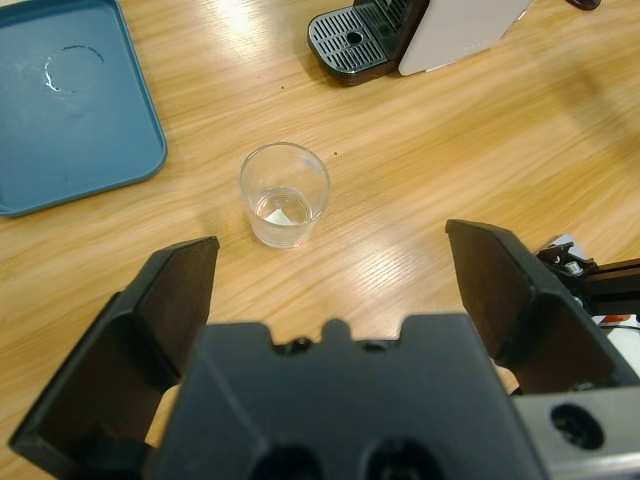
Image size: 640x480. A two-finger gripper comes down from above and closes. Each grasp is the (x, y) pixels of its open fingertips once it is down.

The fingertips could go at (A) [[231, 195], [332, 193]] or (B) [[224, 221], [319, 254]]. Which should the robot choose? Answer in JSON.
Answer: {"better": "A", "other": "slips"}

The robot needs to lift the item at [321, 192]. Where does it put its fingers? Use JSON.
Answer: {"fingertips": [[231, 186], [334, 204]]}

